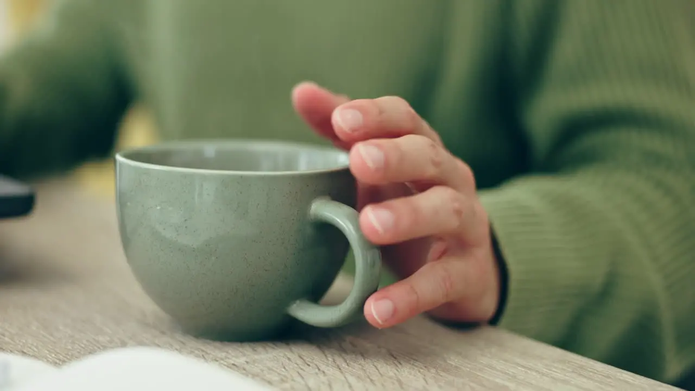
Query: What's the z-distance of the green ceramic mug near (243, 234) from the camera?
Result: 0.370 m.
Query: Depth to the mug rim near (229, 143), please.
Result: 0.456 m.
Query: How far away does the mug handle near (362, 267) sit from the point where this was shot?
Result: 0.365 m.
